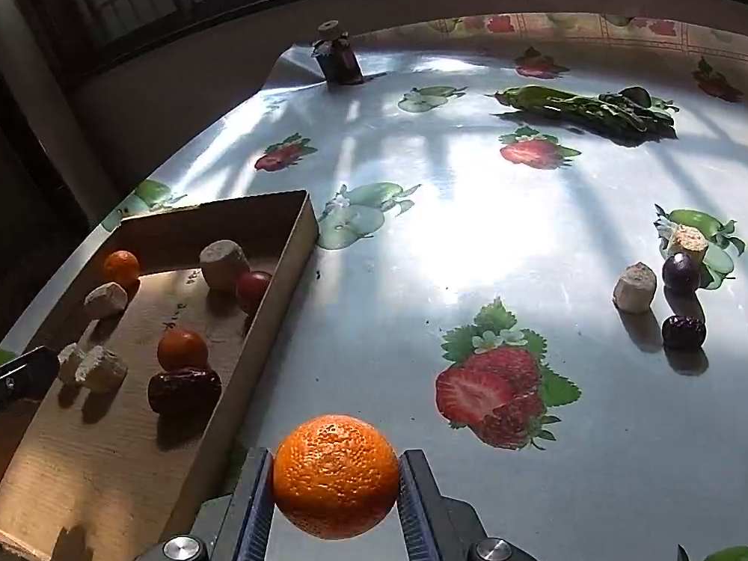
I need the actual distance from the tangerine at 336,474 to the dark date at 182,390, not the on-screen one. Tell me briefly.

roughly 6.5 inches

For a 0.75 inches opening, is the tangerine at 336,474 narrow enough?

no

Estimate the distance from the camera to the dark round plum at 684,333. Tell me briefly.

Approximately 7.4 inches.

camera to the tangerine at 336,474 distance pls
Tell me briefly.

4.2 inches or so.

